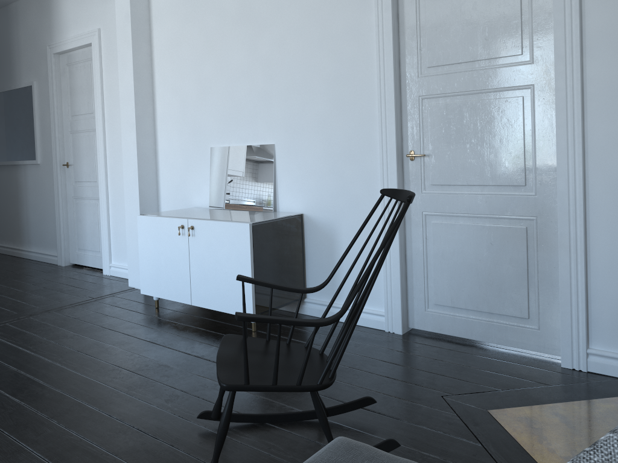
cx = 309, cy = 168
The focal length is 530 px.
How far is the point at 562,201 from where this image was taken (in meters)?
2.73

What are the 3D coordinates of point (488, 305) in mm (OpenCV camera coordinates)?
(1039, 798, 3076)

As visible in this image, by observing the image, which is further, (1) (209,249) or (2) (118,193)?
(2) (118,193)

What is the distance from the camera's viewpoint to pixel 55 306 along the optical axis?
4267 mm

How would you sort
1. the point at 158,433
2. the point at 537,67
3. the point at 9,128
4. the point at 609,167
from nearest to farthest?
the point at 158,433 → the point at 609,167 → the point at 537,67 → the point at 9,128

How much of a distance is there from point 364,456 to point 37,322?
3448mm

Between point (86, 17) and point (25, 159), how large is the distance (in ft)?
6.67

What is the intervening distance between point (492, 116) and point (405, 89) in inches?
22.6

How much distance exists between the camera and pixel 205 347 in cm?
324

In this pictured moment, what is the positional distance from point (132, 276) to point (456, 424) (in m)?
3.39

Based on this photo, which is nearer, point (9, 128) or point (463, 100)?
point (463, 100)

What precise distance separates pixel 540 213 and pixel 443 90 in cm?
90

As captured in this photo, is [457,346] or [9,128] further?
[9,128]

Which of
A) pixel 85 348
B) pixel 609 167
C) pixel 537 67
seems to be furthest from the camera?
pixel 85 348

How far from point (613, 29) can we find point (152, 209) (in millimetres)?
3789

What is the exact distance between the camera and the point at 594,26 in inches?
104

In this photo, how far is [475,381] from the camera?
2.63 meters

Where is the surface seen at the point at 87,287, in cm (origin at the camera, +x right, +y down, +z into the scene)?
(-203, 110, 487)

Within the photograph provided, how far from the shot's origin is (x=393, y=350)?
309 centimetres

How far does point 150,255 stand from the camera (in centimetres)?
402

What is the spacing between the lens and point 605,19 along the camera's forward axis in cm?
260

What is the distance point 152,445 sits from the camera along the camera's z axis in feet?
7.11

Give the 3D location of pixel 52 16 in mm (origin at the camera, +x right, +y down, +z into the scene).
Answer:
(-2826, -1671, 5849)
